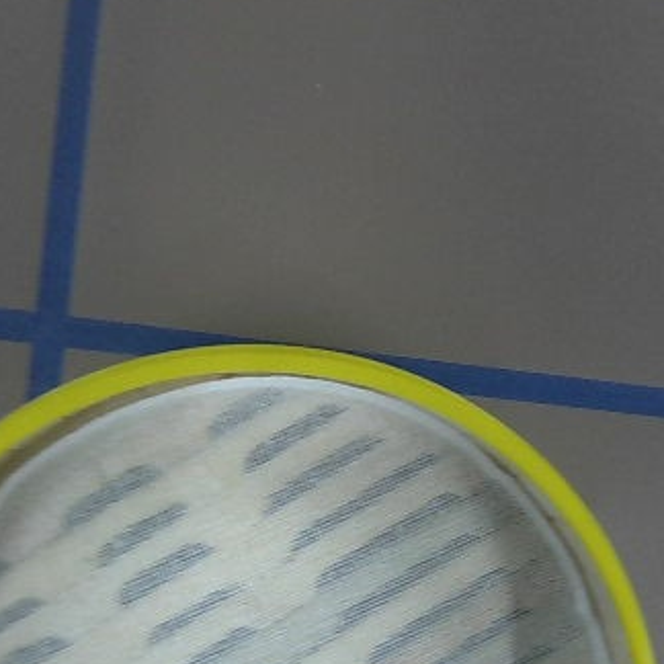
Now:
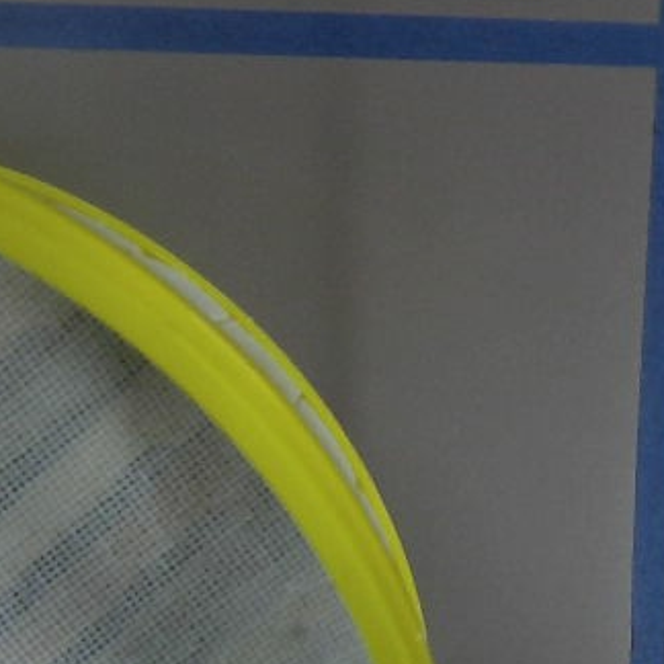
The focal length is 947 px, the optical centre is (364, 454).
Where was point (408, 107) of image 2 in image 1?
[568, 439]
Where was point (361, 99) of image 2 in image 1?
[536, 431]
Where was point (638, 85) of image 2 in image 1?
out of view
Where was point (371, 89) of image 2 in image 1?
[544, 424]
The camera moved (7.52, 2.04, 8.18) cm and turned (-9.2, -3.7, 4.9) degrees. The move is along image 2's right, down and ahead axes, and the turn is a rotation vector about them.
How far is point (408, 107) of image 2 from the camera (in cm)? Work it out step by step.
Match in image 1: (568, 439)
Lens distortion: small
Corrected for the turn = (568, 439) rotated by (9.2, 3.7, -4.9) degrees = (628, 263)
Disparity in x = 628 − 408 = 220 px
Pixels from centre = 628 − 364 = 264 px
Depth = (focal length × move right − pixels from centre × move ahead) ÷ disparity = (947 × 7.52 − 264 × 8.18) ÷ 220 = (7121.44 − 2159.52) ÷ 220 = 4961.92 ÷ 220 = 22.6 cm
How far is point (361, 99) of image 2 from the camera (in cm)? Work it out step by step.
Match in image 1: (536, 431)
Lens distortion: small
Corrected for the turn = (536, 431) rotated by (9.2, 3.7, -4.9) degrees = (595, 258)
Disparity in x = 595 − 361 = 234 px
Pixels from centre = 595 − 364 = 231 px
Depth = (focal length × move right − pixels from centre × move ahead) ÷ disparity = (947 × 7.52 − 231 × 8.18) ÷ 234 = (7121.44 − 1889.58) ÷ 234 = 5231.86 ÷ 234 = 22.4 cm
